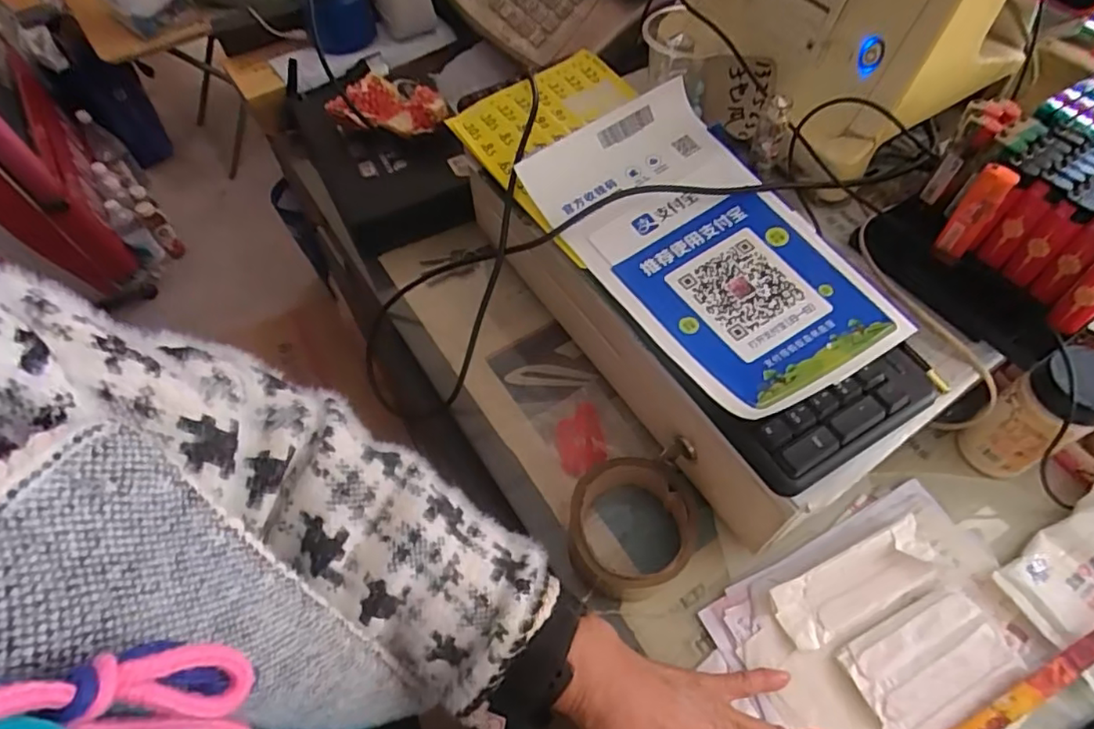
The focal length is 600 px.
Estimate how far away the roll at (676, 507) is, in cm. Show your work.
Edges: (633, 457), (633, 602)
Actual span ≈ 10.5 cm
Span in the image = 602 − 457 = 145 px
Distance from the camera = focal length × actual span ÷ span in the image = 600 × 10.5 ÷ 145 = 43.4 cm
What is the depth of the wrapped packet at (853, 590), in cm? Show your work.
Edges: (780, 627), (925, 541)
Actual span ≈ 11.6 cm
Span in the image = √((925 − 780)² + (627 − 541)²) = 169 px
Distance from the camera = focal length × actual span ÷ span in the image = 600 × 11.6 ÷ 169 = 41.2 cm
